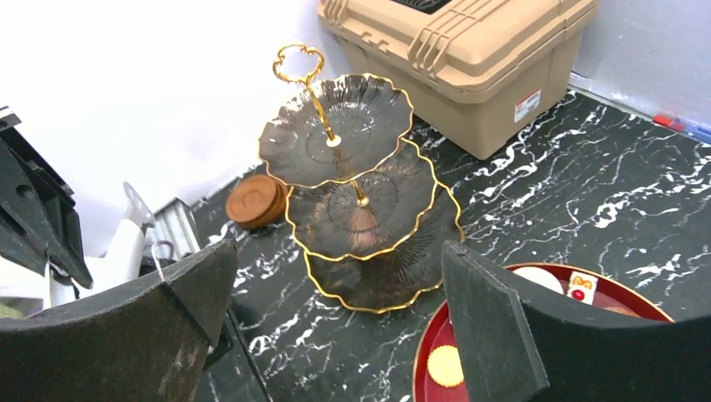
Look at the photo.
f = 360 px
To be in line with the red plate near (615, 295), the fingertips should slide 318 mm right.
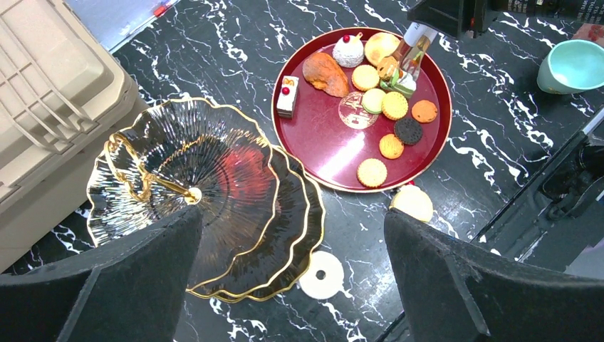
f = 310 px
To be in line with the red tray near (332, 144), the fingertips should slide 64 mm right.
